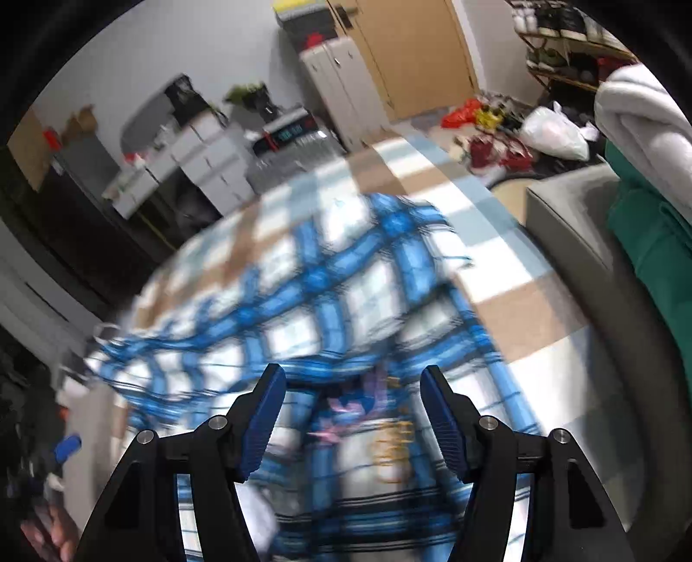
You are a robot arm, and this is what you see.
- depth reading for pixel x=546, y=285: 0.180 meters
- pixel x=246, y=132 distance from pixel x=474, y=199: 1.540 meters
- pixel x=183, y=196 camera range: 1.434 meters
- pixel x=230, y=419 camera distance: 0.075 meters
